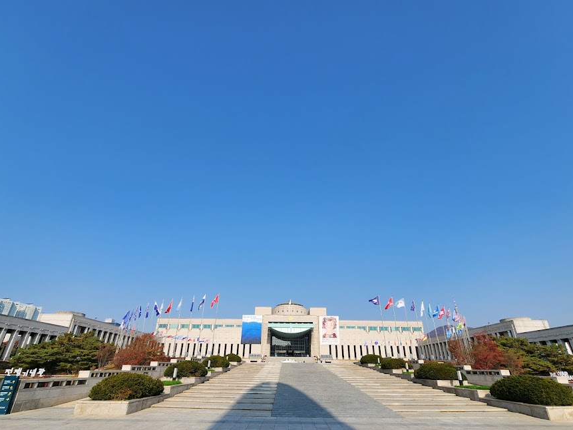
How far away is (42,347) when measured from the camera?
4025 cm

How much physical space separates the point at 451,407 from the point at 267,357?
59.1 m

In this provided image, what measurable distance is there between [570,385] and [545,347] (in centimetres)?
3408

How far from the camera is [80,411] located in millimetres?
13939

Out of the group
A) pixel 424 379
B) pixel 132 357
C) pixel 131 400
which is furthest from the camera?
pixel 132 357

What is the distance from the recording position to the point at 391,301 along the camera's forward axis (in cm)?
4629

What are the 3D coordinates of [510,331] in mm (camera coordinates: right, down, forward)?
(45627, 23982, 62664)

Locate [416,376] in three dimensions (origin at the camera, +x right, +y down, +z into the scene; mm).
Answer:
(11014, 13687, 25946)

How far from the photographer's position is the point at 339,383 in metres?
27.0

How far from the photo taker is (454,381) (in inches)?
892

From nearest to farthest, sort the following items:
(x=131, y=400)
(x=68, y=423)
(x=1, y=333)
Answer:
(x=68, y=423), (x=131, y=400), (x=1, y=333)

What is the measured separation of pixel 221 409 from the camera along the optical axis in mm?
16564

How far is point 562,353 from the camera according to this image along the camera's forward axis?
138ft

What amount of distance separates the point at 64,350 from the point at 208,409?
3487 centimetres

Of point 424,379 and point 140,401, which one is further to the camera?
point 424,379

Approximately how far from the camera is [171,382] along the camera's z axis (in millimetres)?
22670

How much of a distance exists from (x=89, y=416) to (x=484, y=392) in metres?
21.4

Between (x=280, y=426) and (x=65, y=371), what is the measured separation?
42315 millimetres

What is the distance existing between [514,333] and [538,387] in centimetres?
5958

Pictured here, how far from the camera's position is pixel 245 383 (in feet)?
87.6

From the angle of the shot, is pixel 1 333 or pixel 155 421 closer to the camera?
pixel 155 421

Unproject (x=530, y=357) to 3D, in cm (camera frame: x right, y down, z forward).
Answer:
(3161, 1857, 3972)

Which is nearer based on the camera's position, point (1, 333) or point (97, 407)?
point (97, 407)
